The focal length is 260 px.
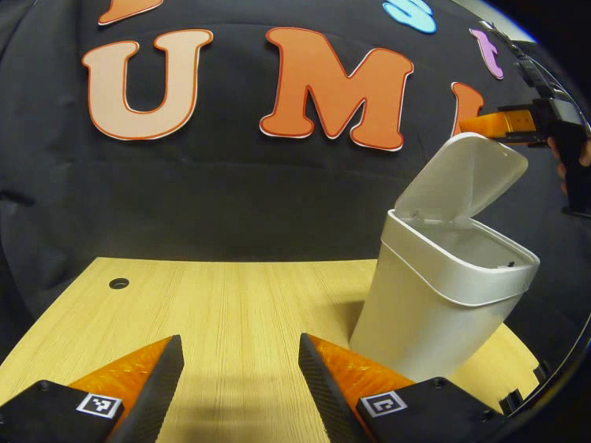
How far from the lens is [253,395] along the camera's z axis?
32.3 cm

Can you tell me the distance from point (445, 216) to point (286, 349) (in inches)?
15.90

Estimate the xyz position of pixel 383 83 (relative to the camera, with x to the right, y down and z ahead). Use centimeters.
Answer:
(22.9, -36.3, 49.0)

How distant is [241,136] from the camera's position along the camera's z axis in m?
0.489

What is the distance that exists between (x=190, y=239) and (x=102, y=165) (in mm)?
294

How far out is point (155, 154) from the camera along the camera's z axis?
45.5cm

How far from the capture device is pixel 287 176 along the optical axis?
1.825 feet

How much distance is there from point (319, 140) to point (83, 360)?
0.719 metres

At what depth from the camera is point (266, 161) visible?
529 mm

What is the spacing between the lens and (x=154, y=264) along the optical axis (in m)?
0.606

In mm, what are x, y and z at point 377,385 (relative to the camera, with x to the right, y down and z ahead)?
(42, 79, 86)

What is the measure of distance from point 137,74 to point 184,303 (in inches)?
23.44

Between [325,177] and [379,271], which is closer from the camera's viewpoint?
[379,271]

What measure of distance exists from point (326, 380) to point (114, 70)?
63.3 centimetres

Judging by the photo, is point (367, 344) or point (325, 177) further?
point (325, 177)

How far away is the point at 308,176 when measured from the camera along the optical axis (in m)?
0.567

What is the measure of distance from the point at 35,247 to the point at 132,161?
1.189ft

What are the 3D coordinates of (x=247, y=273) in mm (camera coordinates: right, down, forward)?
(-123, 156, 638)

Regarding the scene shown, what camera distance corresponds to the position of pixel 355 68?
1.518 ft

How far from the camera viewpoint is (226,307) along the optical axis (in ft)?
1.742
